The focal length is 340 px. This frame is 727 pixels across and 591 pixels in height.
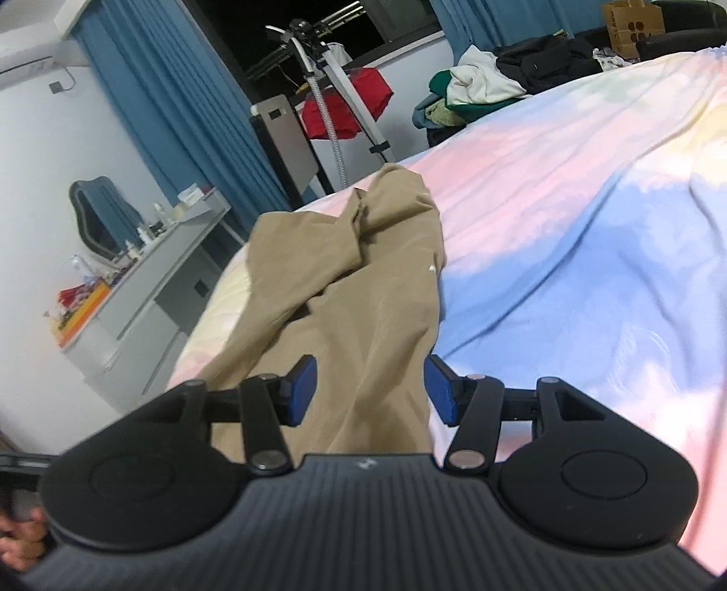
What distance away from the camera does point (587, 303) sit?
0.722 ft

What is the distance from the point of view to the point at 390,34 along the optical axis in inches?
55.82

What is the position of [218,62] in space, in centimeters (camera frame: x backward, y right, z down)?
(-142.1, -82.5, -121.0)

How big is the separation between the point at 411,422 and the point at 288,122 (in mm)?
1196

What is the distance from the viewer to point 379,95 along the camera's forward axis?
4.061ft

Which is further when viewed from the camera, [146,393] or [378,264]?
[146,393]

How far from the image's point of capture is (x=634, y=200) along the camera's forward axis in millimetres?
257

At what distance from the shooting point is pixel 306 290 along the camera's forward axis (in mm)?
405

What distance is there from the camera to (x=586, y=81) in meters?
0.48

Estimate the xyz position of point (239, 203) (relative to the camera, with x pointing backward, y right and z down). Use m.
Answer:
(-1.826, -0.754, -0.463)

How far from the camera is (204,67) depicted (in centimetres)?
138.1

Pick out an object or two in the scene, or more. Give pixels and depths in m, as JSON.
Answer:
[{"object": "garment steamer stand", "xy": [354, 99], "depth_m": 1.042}, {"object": "bed cover", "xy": [567, 227], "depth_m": 0.286}]

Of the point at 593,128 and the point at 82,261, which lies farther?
the point at 82,261

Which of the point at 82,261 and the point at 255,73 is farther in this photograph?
the point at 255,73

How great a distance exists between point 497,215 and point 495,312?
5.80 inches

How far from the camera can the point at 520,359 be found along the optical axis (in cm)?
22.2

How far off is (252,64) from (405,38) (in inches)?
38.24

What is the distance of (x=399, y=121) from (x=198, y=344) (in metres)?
1.48
